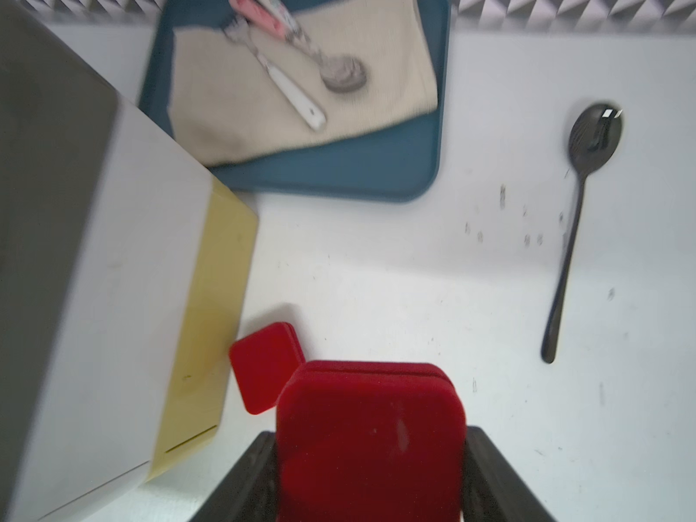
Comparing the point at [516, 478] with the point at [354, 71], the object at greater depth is the point at [354, 71].
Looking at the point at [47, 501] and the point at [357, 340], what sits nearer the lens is the point at [47, 501].
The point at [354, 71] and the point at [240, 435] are 331 mm apart.
